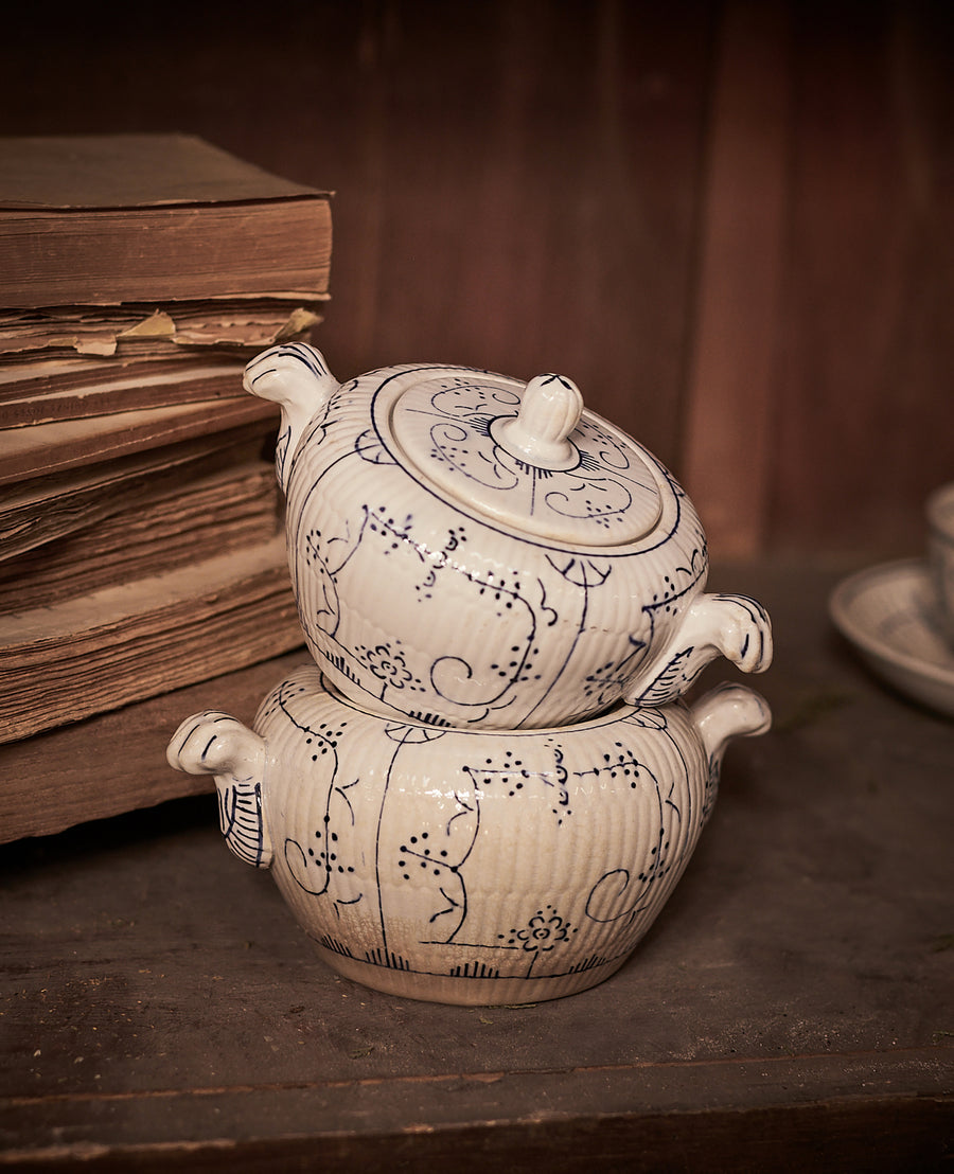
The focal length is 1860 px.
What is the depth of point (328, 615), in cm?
45.4
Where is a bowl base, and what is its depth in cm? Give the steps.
Pixel: (464, 981)
Edge pixels: (323, 960), (615, 972)
Apparent span = √((615 − 323)² + (972 − 960)²) = 292 px
Physical span ≈ 7.4 cm
Depth = focal length × physical span ÷ apparent span = 1860 × 7.4 ÷ 292 = 47.1 cm
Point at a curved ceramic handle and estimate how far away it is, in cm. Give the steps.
Pixel: (230, 778)
Edge pixels: (199, 714), (267, 867)
Apparent span = √((267 − 199)² + (867 − 714)²) = 167 px
Physical span ≈ 4.2 cm
Depth = focal length × physical span ÷ apparent span = 1860 × 4.2 ÷ 167 = 46.8 cm
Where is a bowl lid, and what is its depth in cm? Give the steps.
Pixel: (524, 455)
Edge pixels: (381, 405), (660, 511)
Apparent span = √((660 − 381)² + (511 − 405)²) = 298 px
Physical span ≈ 7.3 cm
Depth = focal length × physical span ÷ apparent span = 1860 × 7.3 ÷ 298 = 45.6 cm
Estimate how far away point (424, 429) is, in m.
0.454
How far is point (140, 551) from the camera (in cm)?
53.0
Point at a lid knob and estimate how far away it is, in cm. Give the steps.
Pixel: (543, 423)
Edge pixels: (527, 463), (565, 376)
Apparent span = √((565 − 527)² + (463 − 376)²) = 95 px
Physical span ≈ 2.3 cm
Depth = focal length × physical span ÷ apparent span = 1860 × 2.3 ÷ 95 = 45.0 cm
